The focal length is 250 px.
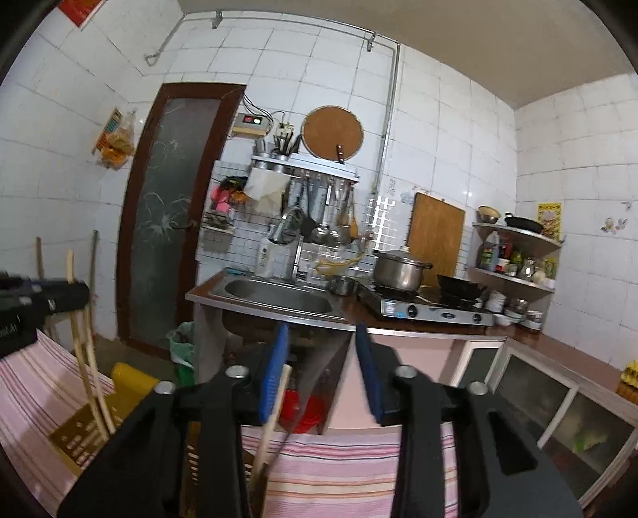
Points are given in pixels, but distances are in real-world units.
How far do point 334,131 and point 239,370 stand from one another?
1.471 metres

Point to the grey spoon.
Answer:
[315, 379]

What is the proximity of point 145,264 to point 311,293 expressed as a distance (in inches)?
42.64

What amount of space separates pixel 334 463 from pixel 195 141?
160.4 cm

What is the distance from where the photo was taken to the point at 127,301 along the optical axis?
1.284m

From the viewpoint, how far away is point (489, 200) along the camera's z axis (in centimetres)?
154.1

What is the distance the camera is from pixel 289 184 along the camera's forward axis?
1260 mm

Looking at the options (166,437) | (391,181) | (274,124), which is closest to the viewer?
(166,437)

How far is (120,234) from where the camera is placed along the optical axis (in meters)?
1.222

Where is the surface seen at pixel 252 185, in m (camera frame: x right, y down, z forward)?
(-0.333, -0.374, 1.137)

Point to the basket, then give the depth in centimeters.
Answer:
[132,379], 12.0 centimeters

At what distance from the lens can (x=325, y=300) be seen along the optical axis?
1129 mm

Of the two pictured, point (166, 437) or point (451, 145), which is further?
point (451, 145)

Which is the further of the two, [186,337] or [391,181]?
[391,181]

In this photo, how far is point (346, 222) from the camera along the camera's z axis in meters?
1.323

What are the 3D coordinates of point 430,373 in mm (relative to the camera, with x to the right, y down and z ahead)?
(545, 555, 1035)

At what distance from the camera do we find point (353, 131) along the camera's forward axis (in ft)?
4.329

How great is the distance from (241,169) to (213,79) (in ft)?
2.387

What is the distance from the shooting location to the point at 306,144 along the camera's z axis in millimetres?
1296
